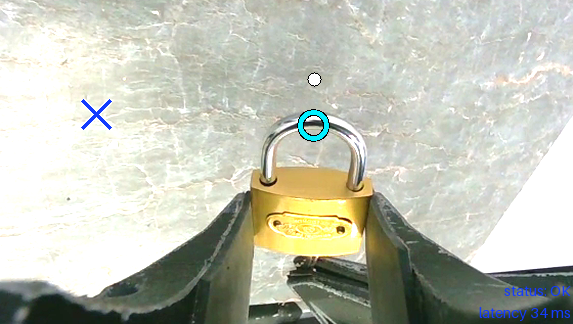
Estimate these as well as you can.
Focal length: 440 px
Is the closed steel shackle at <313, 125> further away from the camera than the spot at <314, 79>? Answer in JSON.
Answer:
{"estimate": false}
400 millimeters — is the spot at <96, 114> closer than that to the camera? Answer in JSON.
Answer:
{"estimate": true}
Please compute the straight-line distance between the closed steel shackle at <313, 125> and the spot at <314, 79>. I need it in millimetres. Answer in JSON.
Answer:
{"estimate_mm": 179}
